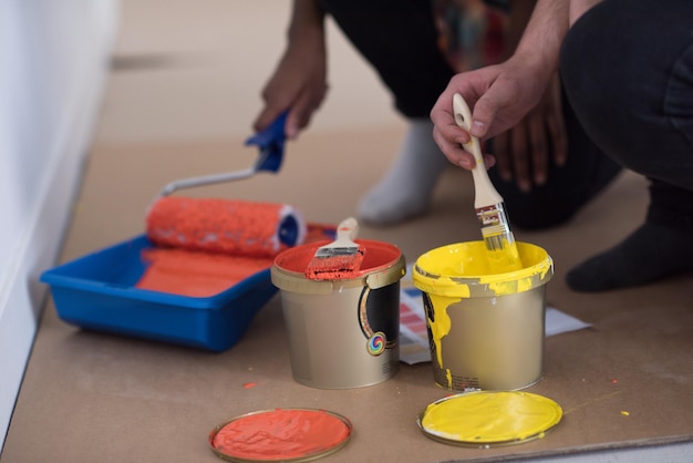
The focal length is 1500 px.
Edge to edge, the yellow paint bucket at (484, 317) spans 0.17 m.
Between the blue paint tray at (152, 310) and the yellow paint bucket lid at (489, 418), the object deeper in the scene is the blue paint tray.
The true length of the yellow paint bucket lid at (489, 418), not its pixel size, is 0.16 m.
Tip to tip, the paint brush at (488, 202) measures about 0.21 m.
